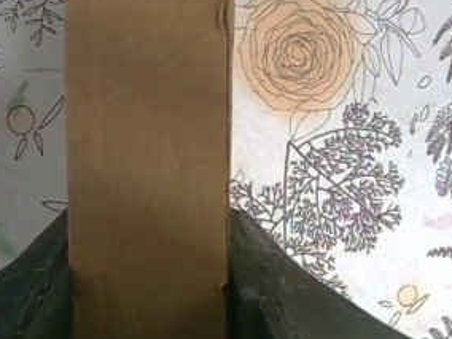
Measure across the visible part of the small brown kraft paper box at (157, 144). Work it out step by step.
Real size ≈ 2.4 cm
Edge pixels: (69, 145), (230, 144)
Size in the image = √((230 − 69)² + (145 − 144)²) = 161 px
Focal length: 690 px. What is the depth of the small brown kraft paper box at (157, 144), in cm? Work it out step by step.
Distance = focal length × real size / size in the image = 690 × 2.4 / 161 = 10.3 cm
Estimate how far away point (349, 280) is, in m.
0.225
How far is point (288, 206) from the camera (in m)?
0.219
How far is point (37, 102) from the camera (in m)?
0.200
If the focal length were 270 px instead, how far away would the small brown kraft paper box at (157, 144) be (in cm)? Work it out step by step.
Distance = focal length × real size / size in the image = 270 × 2.4 / 161 = 4.0 cm
